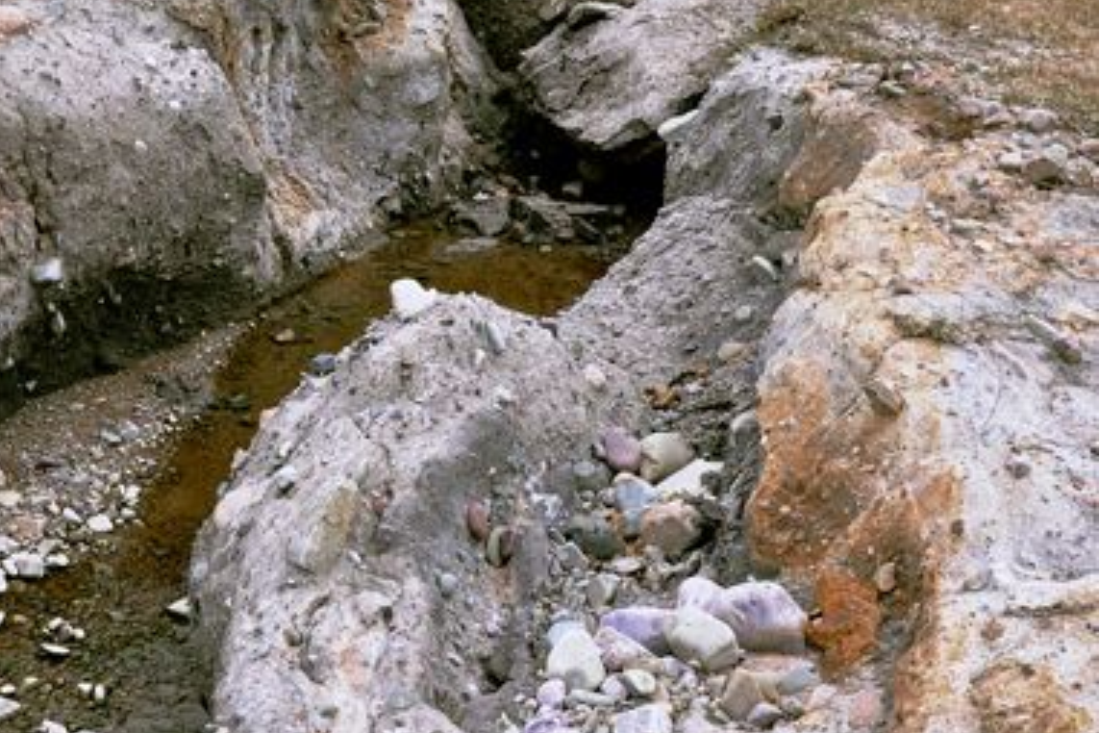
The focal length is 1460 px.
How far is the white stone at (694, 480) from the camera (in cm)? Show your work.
Endpoints: (657, 494), (724, 470)
Physical size ≈ 30.3 cm
Apparent size = √((724 - 657)² + (494 - 470)²) = 71 px
Depth = focal length · physical size / apparent size = 1460 · 30.3 / 71 = 623.1 cm
